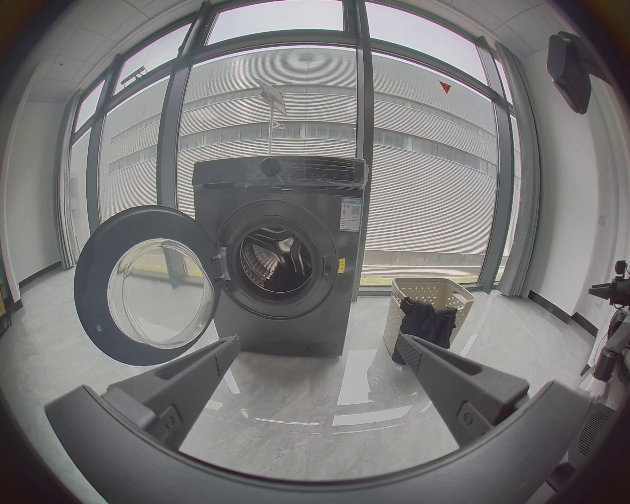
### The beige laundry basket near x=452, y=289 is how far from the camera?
743mm

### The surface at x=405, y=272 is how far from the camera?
1325mm

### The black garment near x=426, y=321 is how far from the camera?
547mm

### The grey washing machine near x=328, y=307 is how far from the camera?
639mm

